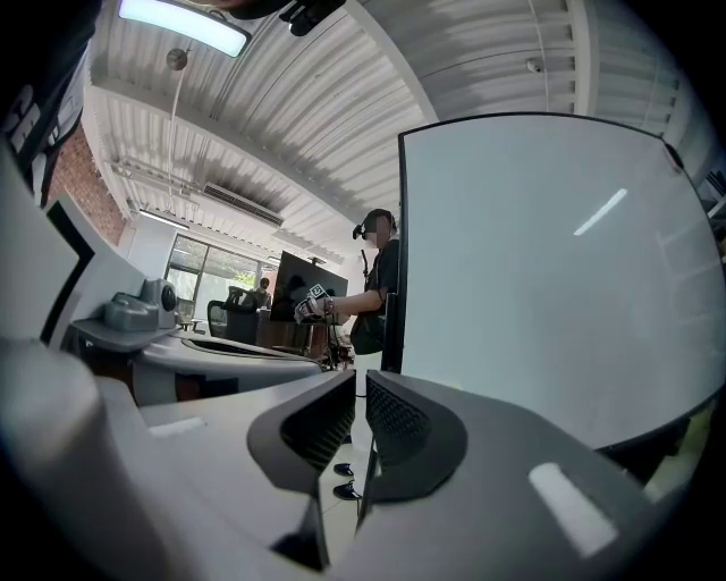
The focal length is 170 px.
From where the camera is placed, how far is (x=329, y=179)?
2.064 m

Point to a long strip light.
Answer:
[180, 24]

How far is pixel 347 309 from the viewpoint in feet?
2.797

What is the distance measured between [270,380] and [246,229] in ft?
14.786

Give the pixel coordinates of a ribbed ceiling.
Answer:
(339, 101)

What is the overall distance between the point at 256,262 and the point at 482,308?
530.4 cm

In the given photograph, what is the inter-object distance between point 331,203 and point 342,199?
0.222 meters

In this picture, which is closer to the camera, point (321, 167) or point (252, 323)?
point (252, 323)

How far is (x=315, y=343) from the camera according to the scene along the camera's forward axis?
2.066 m

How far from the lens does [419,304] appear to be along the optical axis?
1.089 feet

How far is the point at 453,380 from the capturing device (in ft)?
0.881

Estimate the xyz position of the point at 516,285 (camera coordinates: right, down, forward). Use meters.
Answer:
(0.282, -0.005, 0.251)

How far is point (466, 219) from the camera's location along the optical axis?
0.320m

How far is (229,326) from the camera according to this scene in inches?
38.84

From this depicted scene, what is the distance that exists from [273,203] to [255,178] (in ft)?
1.951

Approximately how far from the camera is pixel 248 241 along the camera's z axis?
4.010 meters

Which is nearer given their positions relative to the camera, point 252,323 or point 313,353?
point 252,323

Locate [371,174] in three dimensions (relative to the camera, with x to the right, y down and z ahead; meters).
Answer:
(0.115, -1.457, 1.948)

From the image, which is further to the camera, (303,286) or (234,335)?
(303,286)
